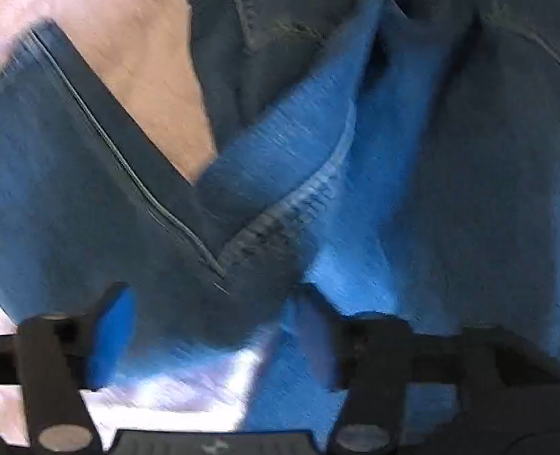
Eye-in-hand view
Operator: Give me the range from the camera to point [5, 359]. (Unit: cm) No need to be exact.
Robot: 8 centimetres
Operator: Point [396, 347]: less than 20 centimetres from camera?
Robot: yes
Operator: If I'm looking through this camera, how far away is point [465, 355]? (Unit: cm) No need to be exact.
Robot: 9 centimetres
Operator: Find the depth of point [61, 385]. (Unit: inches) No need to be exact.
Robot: 3 inches
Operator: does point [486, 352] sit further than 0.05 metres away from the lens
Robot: yes
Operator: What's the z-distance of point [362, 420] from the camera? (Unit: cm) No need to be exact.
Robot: 7 centimetres
